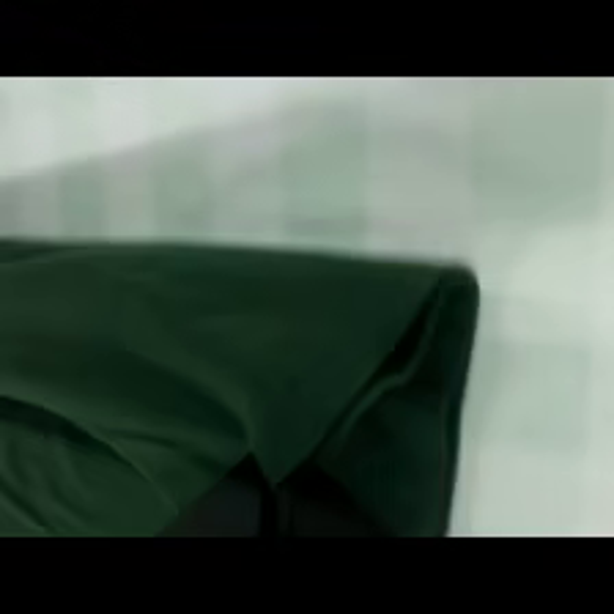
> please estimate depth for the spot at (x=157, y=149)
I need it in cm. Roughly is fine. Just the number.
31
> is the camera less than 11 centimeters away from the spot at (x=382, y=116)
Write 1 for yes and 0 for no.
0
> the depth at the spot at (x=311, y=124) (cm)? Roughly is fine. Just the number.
25
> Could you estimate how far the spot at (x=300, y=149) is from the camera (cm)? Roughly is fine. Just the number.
26
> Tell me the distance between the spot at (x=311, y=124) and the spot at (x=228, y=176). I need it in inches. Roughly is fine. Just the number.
2
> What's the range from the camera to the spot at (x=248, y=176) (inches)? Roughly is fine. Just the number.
11
